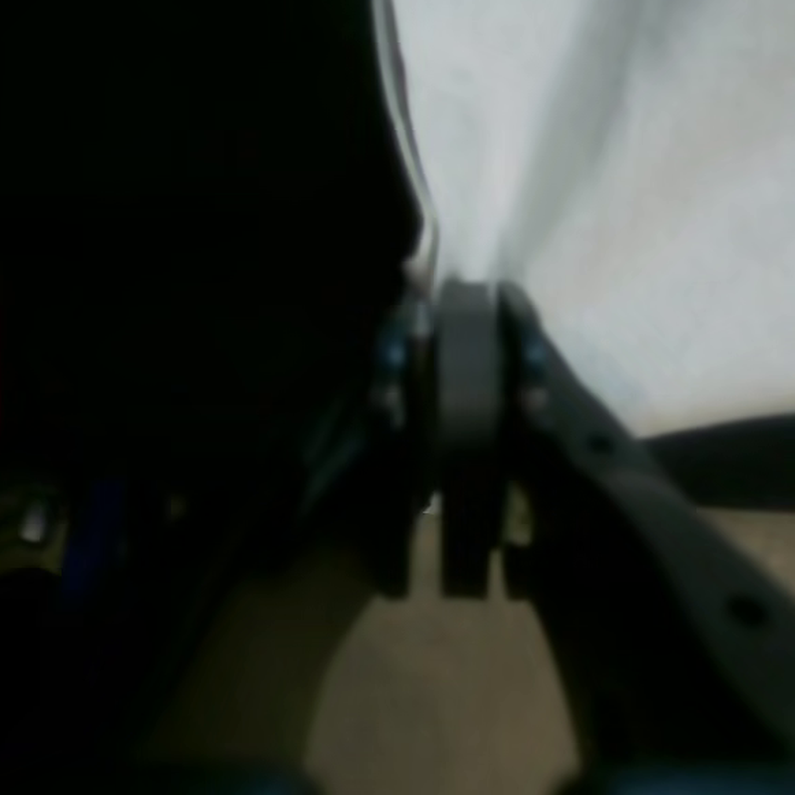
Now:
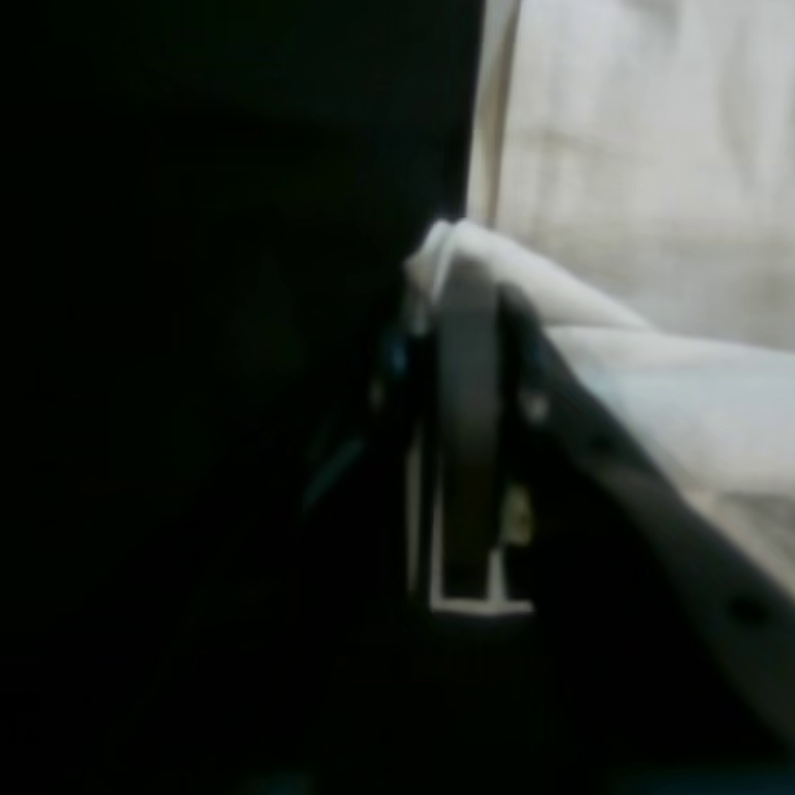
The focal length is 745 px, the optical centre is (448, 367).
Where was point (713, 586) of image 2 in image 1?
on the gripper
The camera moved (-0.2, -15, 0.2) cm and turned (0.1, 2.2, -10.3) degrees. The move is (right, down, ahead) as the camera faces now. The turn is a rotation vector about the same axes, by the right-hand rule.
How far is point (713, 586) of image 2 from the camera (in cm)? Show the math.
Same point in image 1: it moves with the camera, so can't triangulate
Depth ≈ 6.4 cm
